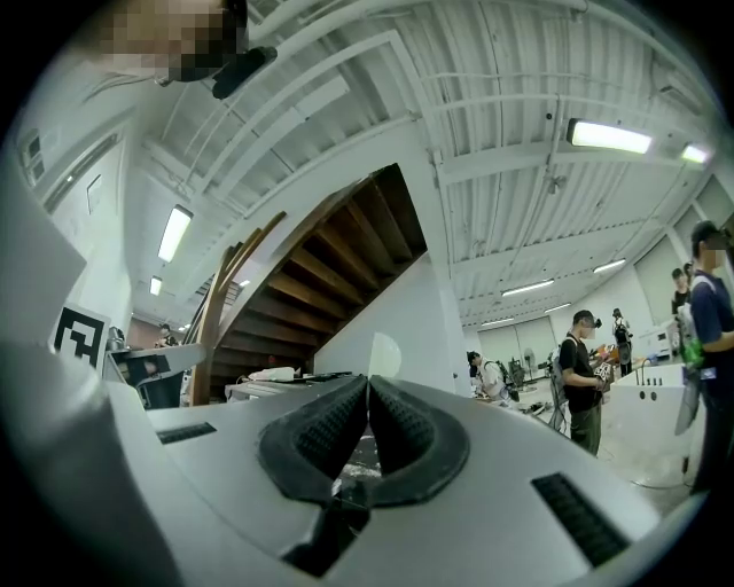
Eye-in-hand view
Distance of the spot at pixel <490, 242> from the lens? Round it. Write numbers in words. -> Two hundred thirteen centimetres
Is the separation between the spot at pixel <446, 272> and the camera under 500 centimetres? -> Yes
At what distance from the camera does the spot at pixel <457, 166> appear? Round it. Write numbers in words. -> One hundred eleven centimetres
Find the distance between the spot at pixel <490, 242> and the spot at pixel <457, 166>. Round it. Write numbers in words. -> One hundred forty-eight centimetres
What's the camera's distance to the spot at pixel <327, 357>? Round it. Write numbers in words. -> Two hundred twenty-four centimetres
